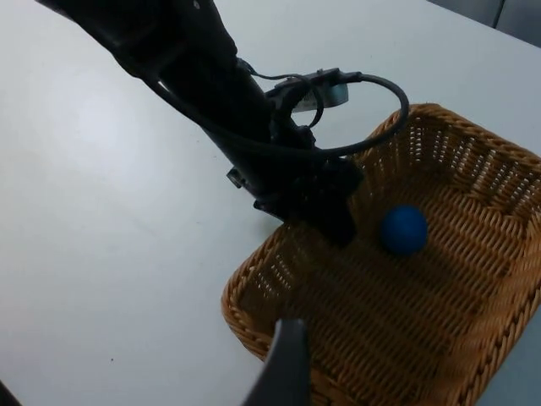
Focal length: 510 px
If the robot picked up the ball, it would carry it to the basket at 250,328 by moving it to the left in the frame.
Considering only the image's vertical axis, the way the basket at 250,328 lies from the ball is down.
